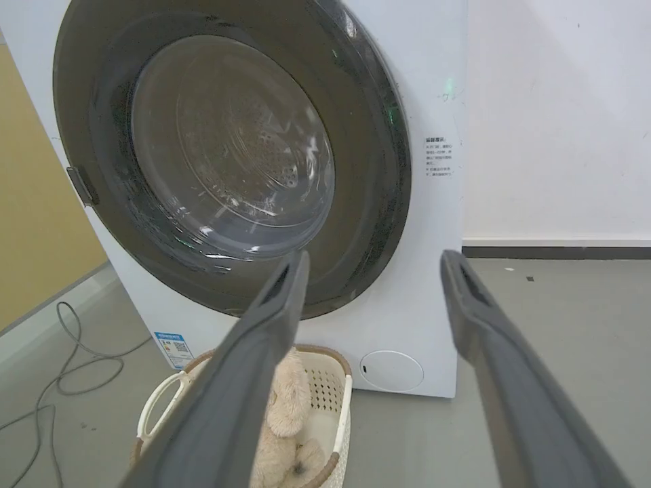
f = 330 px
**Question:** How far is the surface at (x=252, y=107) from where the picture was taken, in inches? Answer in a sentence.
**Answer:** The z-distance from the camera to the surface at (x=252, y=107) is 18.4in.

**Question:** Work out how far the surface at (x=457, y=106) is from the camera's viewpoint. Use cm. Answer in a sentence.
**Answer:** Relative to the camera, the surface at (x=457, y=106) sits at a depth of 34.0cm.

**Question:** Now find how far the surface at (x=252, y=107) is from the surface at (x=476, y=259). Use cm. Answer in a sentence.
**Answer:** The estimated distance from the surface at (x=252, y=107) to the surface at (x=476, y=259) is 78.9cm.

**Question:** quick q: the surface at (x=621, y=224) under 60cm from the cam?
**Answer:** nope

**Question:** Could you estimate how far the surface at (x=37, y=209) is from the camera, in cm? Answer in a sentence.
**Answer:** The z-distance from the camera to the surface at (x=37, y=209) is 103.1cm.

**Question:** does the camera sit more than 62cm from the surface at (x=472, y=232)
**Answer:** yep

